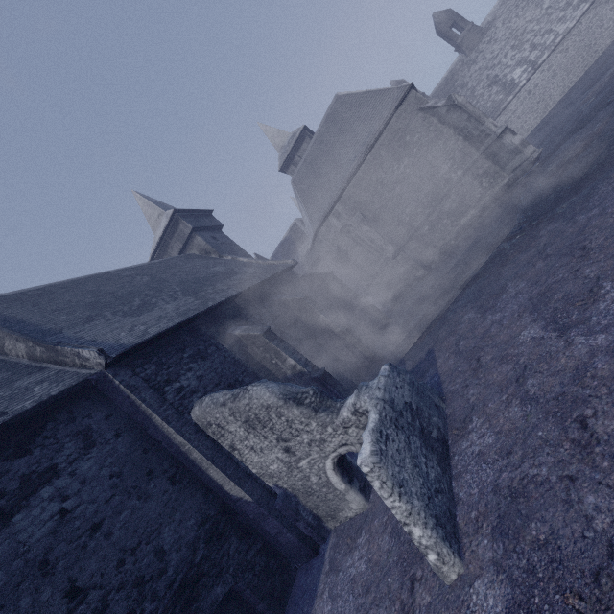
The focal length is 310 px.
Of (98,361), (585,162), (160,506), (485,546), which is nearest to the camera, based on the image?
(485,546)

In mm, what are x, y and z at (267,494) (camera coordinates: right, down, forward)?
(-1003, 4725, 7734)

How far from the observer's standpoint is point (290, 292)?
1695 centimetres

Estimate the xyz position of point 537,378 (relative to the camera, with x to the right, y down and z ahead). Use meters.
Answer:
(3.96, 1.23, 5.27)

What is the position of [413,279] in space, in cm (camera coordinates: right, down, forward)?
(710, -183, 2055)

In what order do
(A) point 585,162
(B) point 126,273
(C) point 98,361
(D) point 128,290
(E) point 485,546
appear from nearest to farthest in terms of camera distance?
1. (E) point 485,546
2. (C) point 98,361
3. (A) point 585,162
4. (D) point 128,290
5. (B) point 126,273

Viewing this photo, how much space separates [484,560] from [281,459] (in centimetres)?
453

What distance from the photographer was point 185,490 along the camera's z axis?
743 centimetres

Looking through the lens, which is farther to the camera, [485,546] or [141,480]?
[141,480]

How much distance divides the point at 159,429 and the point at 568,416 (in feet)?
27.1

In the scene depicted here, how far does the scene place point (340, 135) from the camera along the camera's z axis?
2050 centimetres

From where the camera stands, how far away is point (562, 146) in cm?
1381

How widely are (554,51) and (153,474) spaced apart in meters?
34.7

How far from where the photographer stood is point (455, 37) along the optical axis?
2802cm

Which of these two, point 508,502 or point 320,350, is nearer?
point 508,502

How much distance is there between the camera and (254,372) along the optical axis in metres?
10.7

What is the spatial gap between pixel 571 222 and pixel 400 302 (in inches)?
505

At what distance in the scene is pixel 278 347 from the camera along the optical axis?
10859mm

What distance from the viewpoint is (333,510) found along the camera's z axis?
24.2 feet

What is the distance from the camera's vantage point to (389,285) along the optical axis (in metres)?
21.5

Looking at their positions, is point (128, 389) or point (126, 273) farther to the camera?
point (126, 273)

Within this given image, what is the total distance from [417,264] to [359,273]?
13.2 feet

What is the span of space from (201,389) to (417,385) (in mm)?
5953
